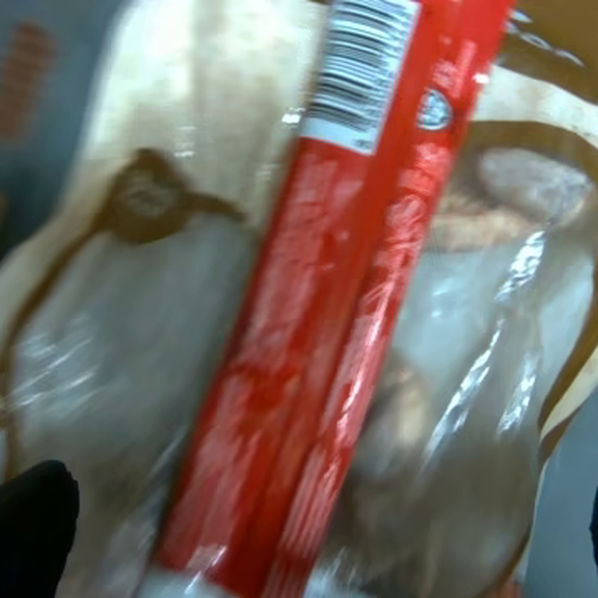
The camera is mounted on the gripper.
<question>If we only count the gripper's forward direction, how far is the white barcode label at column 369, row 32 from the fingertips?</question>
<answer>0.043 m from the fingertips.</answer>
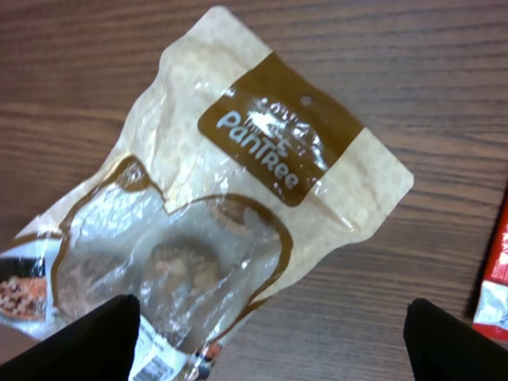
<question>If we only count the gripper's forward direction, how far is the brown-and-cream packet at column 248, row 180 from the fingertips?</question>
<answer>0.093 m from the fingertips.</answer>
